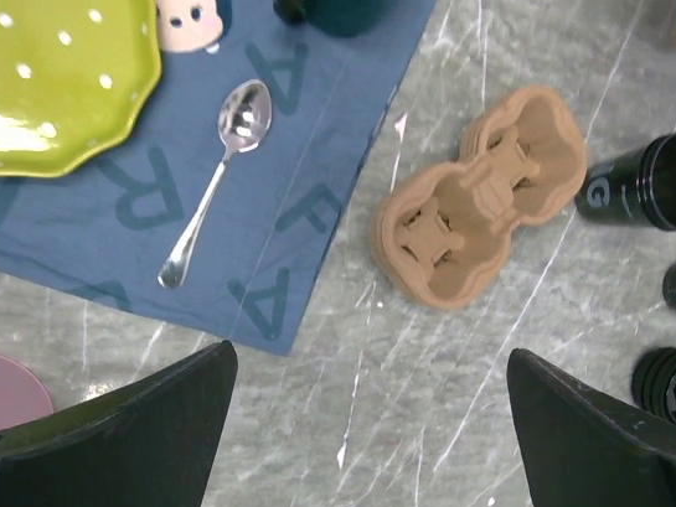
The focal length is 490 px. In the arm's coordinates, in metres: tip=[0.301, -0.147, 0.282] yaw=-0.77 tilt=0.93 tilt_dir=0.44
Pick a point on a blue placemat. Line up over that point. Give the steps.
Blue placemat: at (304, 210)
Where the gripper would land: (241, 310)
Gap right in the image ≈ 0.049 m
Gap up in the image ≈ 0.083 m
Image right, in the arm's axes = (cos(yaw), sin(yaw)) = (cos(-0.77), sin(-0.77)) = (0.718, -0.696)
Image up, in the arm's axes = (-sin(yaw), cos(yaw)) = (0.696, 0.718)
Move = gap right × image right + gap up × image up = 0.049 × (0.718, -0.696) + 0.083 × (0.696, 0.718) = (0.093, 0.025) m
Target = tip + move = (0.301, -0.147) + (0.093, 0.025) = (0.394, -0.122) m
Distance to move = √(0.093² + 0.025²) = 0.096 m
Lined up before moving (within 0.02 m)? 0.096 ≥ 0.02, so no
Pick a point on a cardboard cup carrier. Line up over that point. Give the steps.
Cardboard cup carrier: at (481, 196)
Where the gripper would land: (241, 310)
Gap right in the image ≈ 0.180 m
Gap up in the image ≈ 0.095 m
Image right, in the arm's axes = (cos(yaw), sin(yaw)) = (cos(-0.77), sin(-0.77)) = (0.718, -0.696)
Image up, in the arm's axes = (-sin(yaw), cos(yaw)) = (0.696, 0.718)
Move = gap right × image right + gap up × image up = 0.180 × (0.718, -0.696) + 0.095 × (0.696, 0.718) = (0.195, -0.057) m
Target = tip + move = (0.301, -0.147) + (0.195, -0.057) = (0.496, -0.204) m
Distance to move = √(0.195² + (-0.057)²) = 0.203 m
Lined up before moving (within 0.02 m)? 0.203 ≥ 0.02, so no
